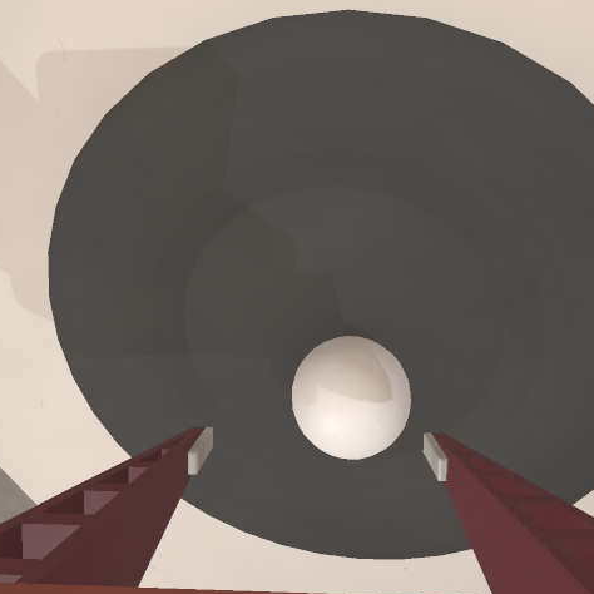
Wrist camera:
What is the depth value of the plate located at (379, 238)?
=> 158mm.
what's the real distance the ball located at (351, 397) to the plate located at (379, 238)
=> 63mm.
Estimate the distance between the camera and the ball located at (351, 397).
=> 142mm.
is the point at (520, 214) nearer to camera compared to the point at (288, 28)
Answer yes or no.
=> No.
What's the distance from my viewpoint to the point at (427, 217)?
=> 150mm.
